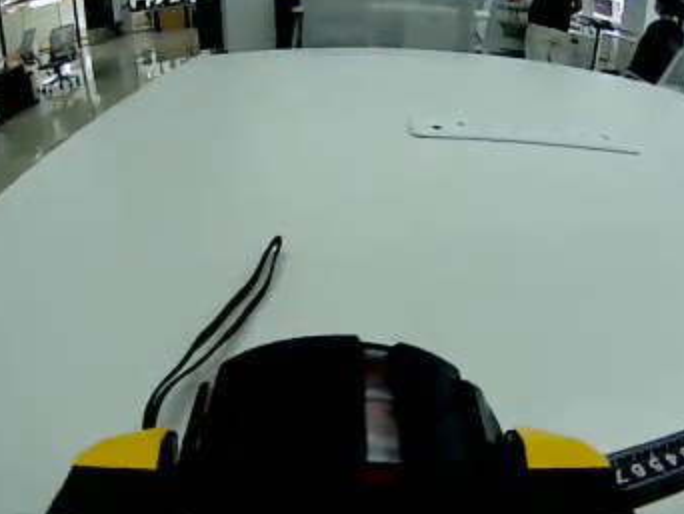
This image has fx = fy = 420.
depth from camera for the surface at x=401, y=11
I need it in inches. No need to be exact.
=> Approximately 36 inches
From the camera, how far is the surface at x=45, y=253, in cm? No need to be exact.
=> Approximately 26 centimetres
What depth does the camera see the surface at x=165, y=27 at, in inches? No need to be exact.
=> Approximately 194 inches
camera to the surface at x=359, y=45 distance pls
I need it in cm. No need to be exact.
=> Approximately 96 centimetres
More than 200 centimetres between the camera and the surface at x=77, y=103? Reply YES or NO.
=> YES
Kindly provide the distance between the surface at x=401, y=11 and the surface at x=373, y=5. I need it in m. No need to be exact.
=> Approximately 0.07 metres
